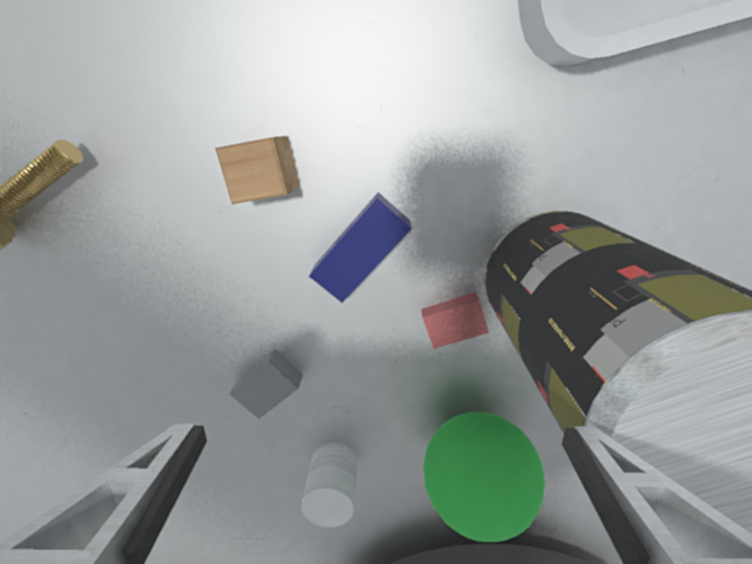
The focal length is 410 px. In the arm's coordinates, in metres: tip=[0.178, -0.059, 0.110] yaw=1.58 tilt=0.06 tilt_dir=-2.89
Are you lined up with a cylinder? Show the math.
Cylinder: at (330, 485)
Going straight down, the gripper lands at: (386, 266)
Error right in the picture: about -0.030 m
Error up in the picture: about -0.117 m
Picture right, in the arm's axes = (cos(yaw), sin(yaw)) = (cos(1.58), sin(1.58)) = (-0.009, 1.000)
Picture up, in the arm's axes = (-sin(yaw), cos(yaw)) = (-1.000, -0.009)
Move = error right * picture right + error up * picture up = -0.030 * (-0.009, 1.000) + (-0.117) * (-1.000, -0.009) = (0.117, -0.029) m
Target = tip + move = (0.178, -0.059) + (0.117, -0.029) = (0.295, -0.088) m
Length of the move = sqrt(0.117^2 + (-0.029)^2) = 0.121 m
Lined up (within 0.02 m)? 0.121 >= 0.02, so no
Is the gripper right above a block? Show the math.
Block: at (361, 248)
Going straight down, the gripper lands at: (386, 266)
Error right in the picture: about -0.011 m
Error up in the picture: about 0.015 m
Picture right, in the arm's axes = (cos(yaw), sin(yaw)) = (cos(1.58), sin(1.58)) = (-0.009, 1.000)
Picture up, in the arm's axes = (-sin(yaw), cos(yaw)) = (-1.000, -0.009)
Move = error right * picture right + error up * picture up = -0.011 * (-0.009, 1.000) + 0.015 * (-1.000, -0.009) = (-0.015, -0.011) m
Target = tip + move = (0.178, -0.059) + (-0.015, -0.011) = (0.163, -0.070) m
Length of the move = sqrt((-0.015)^2 + (-0.011)^2) = 0.019 m
Lined up (within 0.02 m)? 0.019 < 0.02, so yes
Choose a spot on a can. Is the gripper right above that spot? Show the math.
Can: at (633, 348)
Going straight down, the gripper lands at: (386, 266)
Error right in the picture: about 0.059 m
Error up in the picture: about 0.019 m, ignoring height (the point only appears below the landing spot because of the viewpoint)
Picture right, in the arm's axes = (cos(yaw), sin(yaw)) = (cos(1.58), sin(1.58)) = (-0.009, 1.000)
Picture up, in the arm's axes = (-sin(yaw), cos(yaw)) = (-1.000, -0.009)
Move = error right * picture right + error up * picture up = 0.059 * (-0.009, 1.000) + 0.019 * (-1.000, -0.009) = (-0.020, 0.059) m
Target = tip + move = (0.178, -0.059) + (-0.020, 0.059) = (0.158, 0.000) m
Length of the move = sqrt((-0.020)^2 + 0.059^2) = 0.062 m
Lined up (within 0.02 m)? 0.062 >= 0.02, so no
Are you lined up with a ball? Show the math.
Ball: at (484, 476)
Going straight down, the gripper lands at: (386, 266)
Error right in the picture: about 0.047 m
Error up in the picture: about -0.084 m
Picture right, in the arm's axes = (cos(yaw), sin(yaw)) = (cos(1.58), sin(1.58)) = (-0.009, 1.000)
Picture up, in the arm's axes = (-sin(yaw), cos(yaw)) = (-1.000, -0.009)
Move = error right * picture right + error up * picture up = 0.047 * (-0.009, 1.000) + (-0.084) * (-1.000, -0.009) = (0.084, 0.048) m
Target = tip + move = (0.178, -0.059) + (0.084, 0.048) = (0.262, -0.011) m
Length of the move = sqrt(0.084^2 + 0.048^2) = 0.097 m
Lined up (within 0.02 m)? 0.097 >= 0.02, so no
